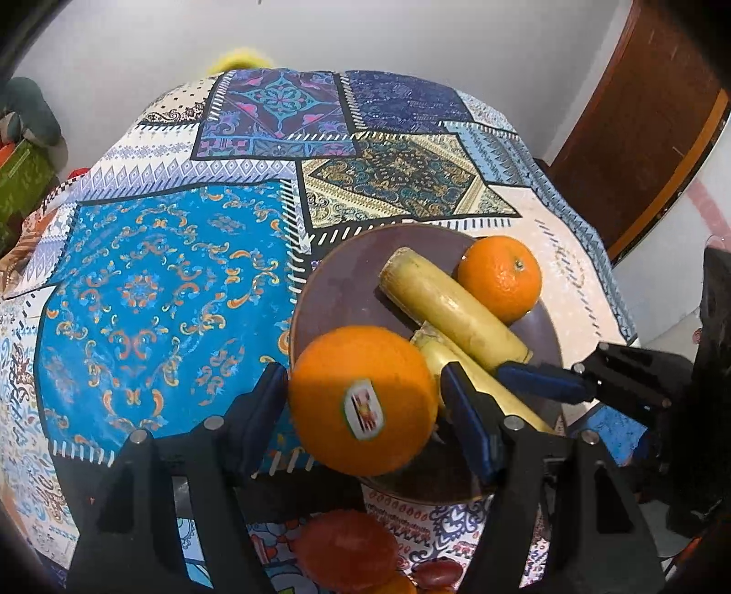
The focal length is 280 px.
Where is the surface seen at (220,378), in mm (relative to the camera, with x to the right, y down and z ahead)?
(-83, 47, 138)

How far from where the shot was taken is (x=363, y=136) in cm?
32.7

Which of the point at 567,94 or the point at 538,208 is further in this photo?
the point at 567,94

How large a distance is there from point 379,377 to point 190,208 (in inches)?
9.14

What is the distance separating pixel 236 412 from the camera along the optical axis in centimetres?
7.9

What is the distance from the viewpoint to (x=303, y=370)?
10.3cm

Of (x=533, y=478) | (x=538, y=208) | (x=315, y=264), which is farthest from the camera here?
(x=538, y=208)

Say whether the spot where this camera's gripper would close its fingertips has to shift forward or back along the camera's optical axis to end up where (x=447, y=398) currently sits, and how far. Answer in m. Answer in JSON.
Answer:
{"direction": "back", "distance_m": 0.026}

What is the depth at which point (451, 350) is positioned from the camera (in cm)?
14.2

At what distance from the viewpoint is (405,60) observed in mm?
911

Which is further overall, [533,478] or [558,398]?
[558,398]

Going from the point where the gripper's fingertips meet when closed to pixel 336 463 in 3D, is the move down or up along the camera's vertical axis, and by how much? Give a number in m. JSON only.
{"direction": "down", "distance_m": 0.031}

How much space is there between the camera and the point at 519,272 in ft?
0.541

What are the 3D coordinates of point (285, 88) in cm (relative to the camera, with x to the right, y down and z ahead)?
(-12.4, -31.6, 33.2)

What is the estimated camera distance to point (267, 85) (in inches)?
12.73

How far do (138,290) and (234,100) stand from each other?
0.959 ft

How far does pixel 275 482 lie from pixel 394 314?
0.413 feet

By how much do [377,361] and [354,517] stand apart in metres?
0.081

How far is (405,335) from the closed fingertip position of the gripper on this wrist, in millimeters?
53

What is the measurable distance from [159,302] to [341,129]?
1.010 feet

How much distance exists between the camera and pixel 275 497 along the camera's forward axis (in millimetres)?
115

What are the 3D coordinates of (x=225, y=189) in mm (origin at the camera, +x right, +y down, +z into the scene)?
(-138, -103, 236)

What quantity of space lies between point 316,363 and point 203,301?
10.8 cm

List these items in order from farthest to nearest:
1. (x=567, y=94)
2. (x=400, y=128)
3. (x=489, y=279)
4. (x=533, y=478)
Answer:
(x=567, y=94) → (x=400, y=128) → (x=489, y=279) → (x=533, y=478)

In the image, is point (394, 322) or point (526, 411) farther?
point (394, 322)

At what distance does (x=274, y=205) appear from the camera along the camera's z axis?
0.233 meters

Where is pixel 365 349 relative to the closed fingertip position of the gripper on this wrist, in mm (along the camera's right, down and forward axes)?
(0, -14, -27)
